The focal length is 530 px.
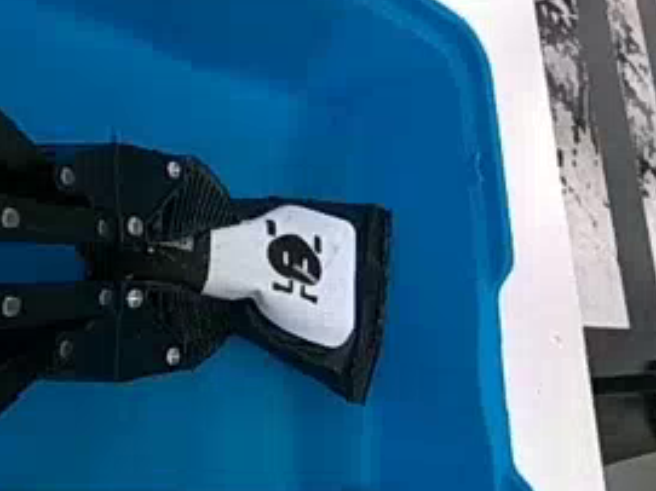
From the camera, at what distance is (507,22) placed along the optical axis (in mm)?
407

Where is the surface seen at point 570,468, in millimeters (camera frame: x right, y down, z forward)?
(154, 143, 314)

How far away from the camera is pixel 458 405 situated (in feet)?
0.680

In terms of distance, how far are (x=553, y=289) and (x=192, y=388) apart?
0.839 feet

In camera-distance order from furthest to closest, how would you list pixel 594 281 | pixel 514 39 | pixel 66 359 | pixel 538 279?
pixel 594 281 > pixel 514 39 > pixel 538 279 > pixel 66 359

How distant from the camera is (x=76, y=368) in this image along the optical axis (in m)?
0.137

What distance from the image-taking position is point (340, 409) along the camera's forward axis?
9.24 inches

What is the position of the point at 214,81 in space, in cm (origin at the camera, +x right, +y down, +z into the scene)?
(-5.0, -7.4, 24.6)

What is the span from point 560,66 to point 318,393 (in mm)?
2248

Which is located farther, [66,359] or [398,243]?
[398,243]

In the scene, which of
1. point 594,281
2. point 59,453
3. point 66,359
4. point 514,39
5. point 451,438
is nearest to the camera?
point 66,359

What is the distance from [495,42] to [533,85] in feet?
0.162

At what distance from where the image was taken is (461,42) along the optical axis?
0.237 meters

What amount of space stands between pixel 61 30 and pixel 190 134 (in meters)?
0.057

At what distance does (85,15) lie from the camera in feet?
0.702

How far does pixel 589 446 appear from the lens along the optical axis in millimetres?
331

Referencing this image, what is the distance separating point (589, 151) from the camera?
6.749 ft

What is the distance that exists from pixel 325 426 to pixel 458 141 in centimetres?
14.0

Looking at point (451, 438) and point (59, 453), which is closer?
point (59, 453)

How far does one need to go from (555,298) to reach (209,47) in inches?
10.58

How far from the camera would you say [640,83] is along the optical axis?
8.380 feet

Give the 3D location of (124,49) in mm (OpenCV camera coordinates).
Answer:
(-80, -79, 226)

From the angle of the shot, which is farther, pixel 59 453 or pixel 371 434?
pixel 371 434
